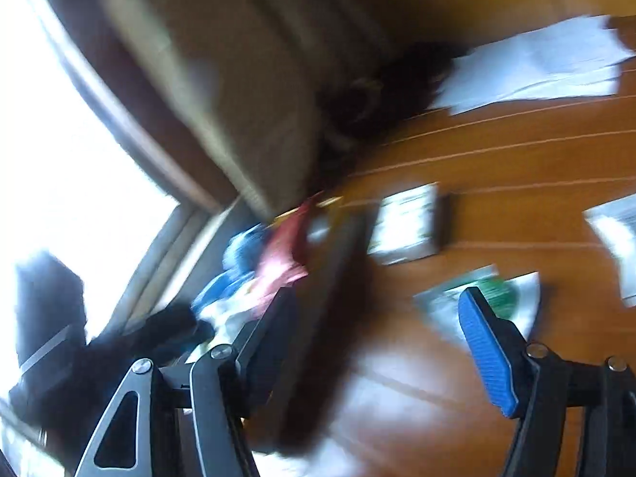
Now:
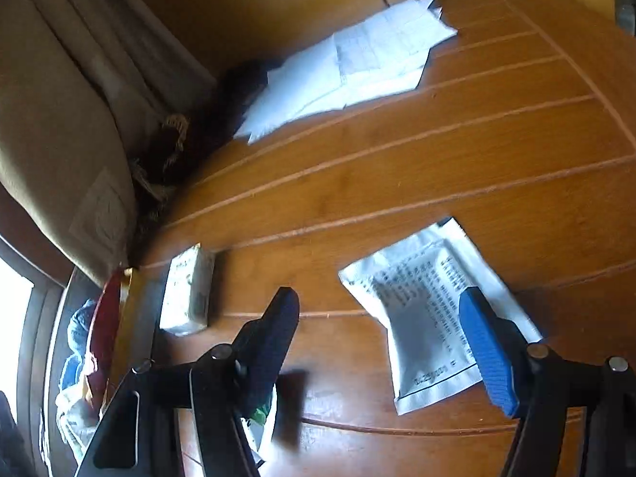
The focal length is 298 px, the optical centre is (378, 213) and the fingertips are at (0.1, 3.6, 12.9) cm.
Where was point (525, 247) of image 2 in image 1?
out of view
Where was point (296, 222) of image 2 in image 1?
[530, 178]
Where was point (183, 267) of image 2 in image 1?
[415, 200]
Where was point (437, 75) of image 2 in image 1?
[627, 87]
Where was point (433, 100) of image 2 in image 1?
[629, 107]
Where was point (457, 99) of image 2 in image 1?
out of view
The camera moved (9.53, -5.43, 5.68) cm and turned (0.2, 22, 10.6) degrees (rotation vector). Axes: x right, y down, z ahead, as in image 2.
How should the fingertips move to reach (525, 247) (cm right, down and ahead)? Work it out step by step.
In image 1: out of view, so can't triangulate
Depth by eye: about 14.0 cm
Right of the camera: about 7.6 cm
Down from the camera: about 1.8 cm
From the fingertips = (right, down, depth) - fingertips = (7.6, 1.8, 14.0) - (0.1, 3.6, 12.9) = (7.5, -1.8, 1.1) cm
Between the fingers? no
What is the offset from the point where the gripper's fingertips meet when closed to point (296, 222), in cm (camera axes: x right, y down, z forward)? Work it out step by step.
In image 1: (530, 178)
Lens distortion: too large to triangulate
Depth by eye: about 22.6 cm
Right of the camera: about -6.4 cm
Down from the camera: about 0.7 cm
From the fingertips = (right, down, depth) - fingertips = (-6.4, 0.7, 22.6) - (0.1, 3.6, 12.9) = (-6.5, -2.9, 9.7) cm
Between the fingers? no
